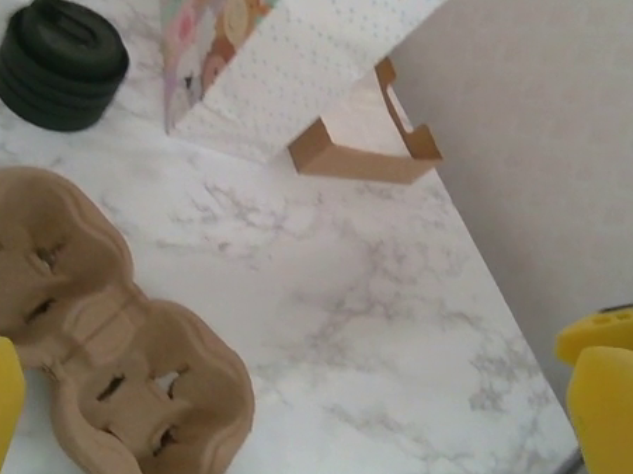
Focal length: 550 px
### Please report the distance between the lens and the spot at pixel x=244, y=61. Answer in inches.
16.5

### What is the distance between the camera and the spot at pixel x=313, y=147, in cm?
56.5

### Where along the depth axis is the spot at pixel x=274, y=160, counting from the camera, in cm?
56.7

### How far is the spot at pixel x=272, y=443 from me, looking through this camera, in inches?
16.2

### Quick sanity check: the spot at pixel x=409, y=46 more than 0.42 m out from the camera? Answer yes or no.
Yes

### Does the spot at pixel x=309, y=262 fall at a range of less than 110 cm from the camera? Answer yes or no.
Yes

